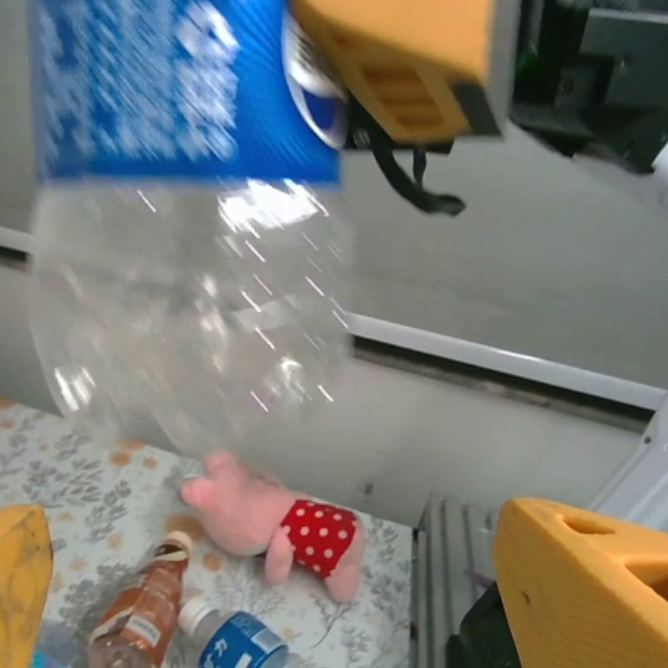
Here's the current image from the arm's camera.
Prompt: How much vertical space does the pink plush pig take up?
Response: 0.080 meters

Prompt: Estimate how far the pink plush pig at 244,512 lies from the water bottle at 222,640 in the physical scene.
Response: 0.145 meters

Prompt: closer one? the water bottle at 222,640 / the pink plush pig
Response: the water bottle

